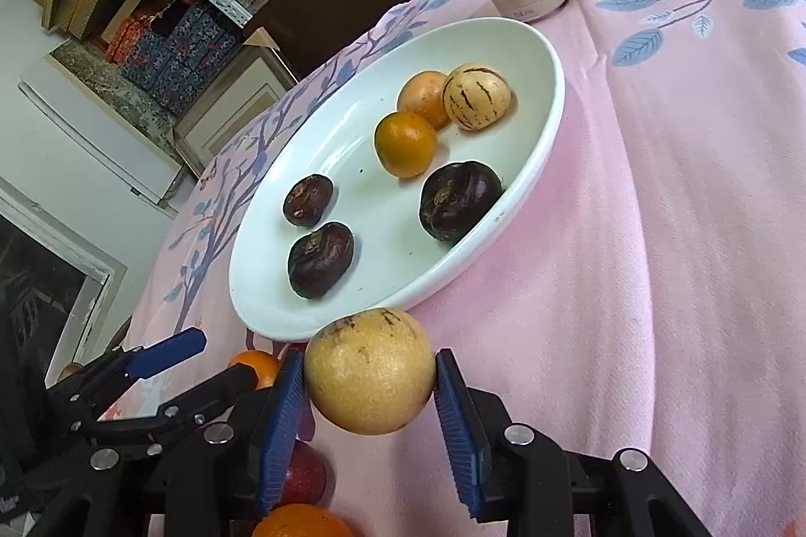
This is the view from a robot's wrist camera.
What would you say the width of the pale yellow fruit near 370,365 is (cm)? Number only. 3.8
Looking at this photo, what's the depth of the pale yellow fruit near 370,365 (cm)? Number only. 10.3
